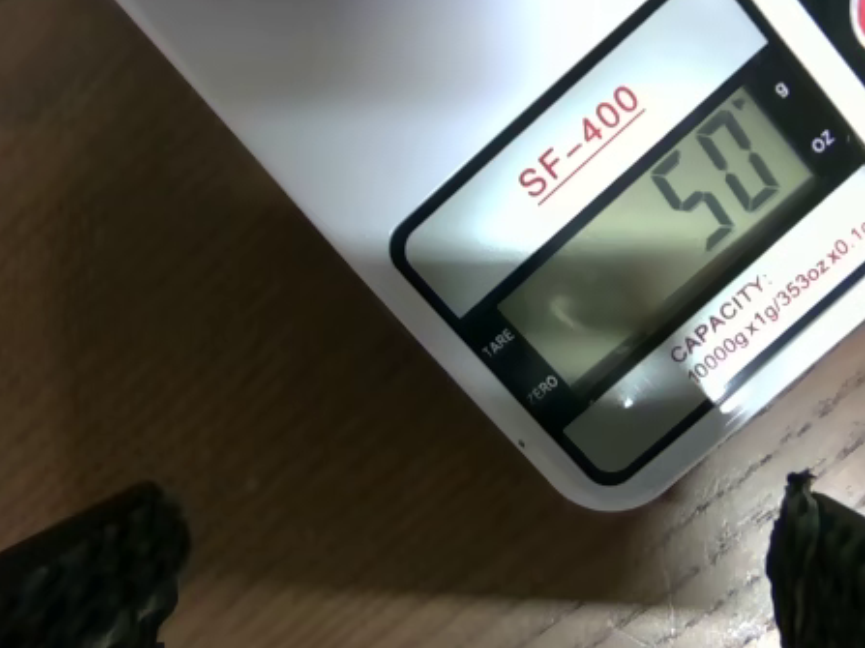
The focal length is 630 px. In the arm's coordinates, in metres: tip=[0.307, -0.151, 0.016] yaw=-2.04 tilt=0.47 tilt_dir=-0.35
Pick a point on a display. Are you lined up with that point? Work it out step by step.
Display: at (660, 240)
Going straight down, the gripper lands at: (486, 483)
Offset right in the picture ≈ 0.028 m
Offset up in the picture ≈ 0.046 m
Picture right, in the arm's axes = (cos(yaw), sin(yaw)) = (cos(-2.04), sin(-2.04)) = (-0.452, -0.892)
Picture up, in the arm's axes = (-sin(yaw), cos(yaw)) = (0.892, -0.452)
Move = offset right × picture right + offset up × picture up = 0.028 × (-0.452, -0.892) + 0.046 × (0.892, -0.452) = (0.028, -0.046) m
Target = tip + move = (0.307, -0.151) + (0.028, -0.046) = (0.335, -0.197) m
Distance to move = √(0.028² + (-0.046)²) = 0.054 m
Lined up (within 0.02 m)? 0.054 ≥ 0.02, so no
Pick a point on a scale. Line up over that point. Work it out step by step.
Scale: at (635, 163)
Going straight down, the gripper lands at: (486, 483)
Offset right in the picture ≈ 0.025 m
Offset up in the picture ≈ 0.057 m
Picture right, in the arm's axes = (cos(yaw), sin(yaw)) = (cos(-2.04), sin(-2.04)) = (-0.452, -0.892)
Picture up, in the arm's axes = (-sin(yaw), cos(yaw)) = (0.892, -0.452)
Move = offset right × picture right + offset up × picture up = 0.025 × (-0.452, -0.892) + 0.057 × (0.892, -0.452) = (0.040, -0.048) m
Target = tip + move = (0.307, -0.151) + (0.040, -0.048) = (0.347, -0.199) m
Distance to move = √(0.040² + (-0.048)²) = 0.062 m
Lined up already (within 0.02 m)? 0.062 ≥ 0.02, so no
